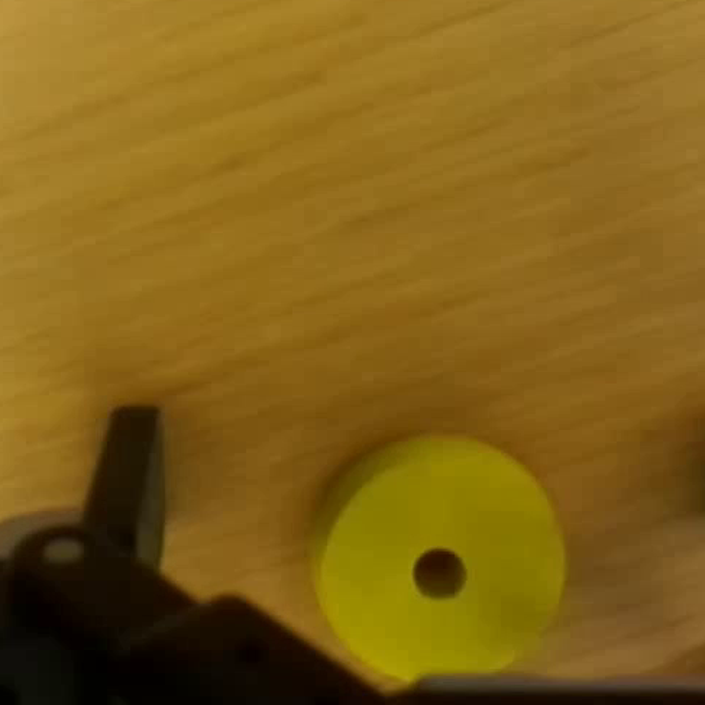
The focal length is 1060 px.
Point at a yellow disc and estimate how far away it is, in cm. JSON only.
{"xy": [443, 526], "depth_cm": 15.2}
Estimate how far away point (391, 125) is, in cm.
15.4
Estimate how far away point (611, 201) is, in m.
0.156
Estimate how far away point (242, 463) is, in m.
0.161
